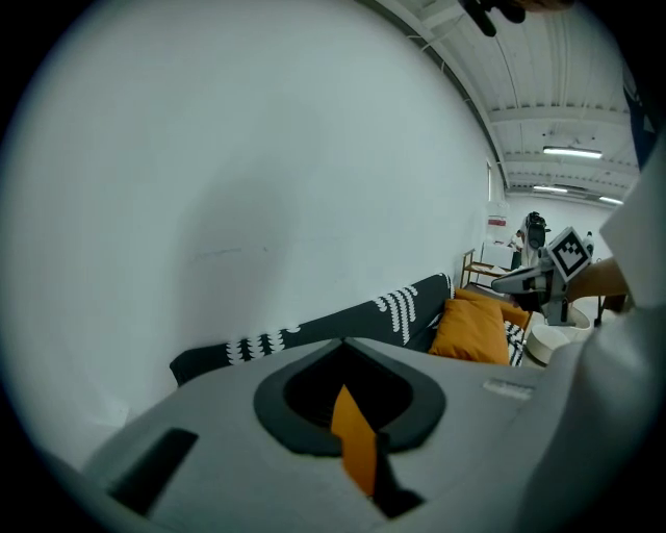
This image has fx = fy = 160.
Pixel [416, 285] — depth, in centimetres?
84.7 cm
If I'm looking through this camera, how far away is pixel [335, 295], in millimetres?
586 mm
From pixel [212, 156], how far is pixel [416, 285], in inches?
41.1 in
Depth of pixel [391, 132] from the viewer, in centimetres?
58.6 cm
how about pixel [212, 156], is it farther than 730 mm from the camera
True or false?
false
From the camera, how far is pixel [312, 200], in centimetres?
47.5 cm
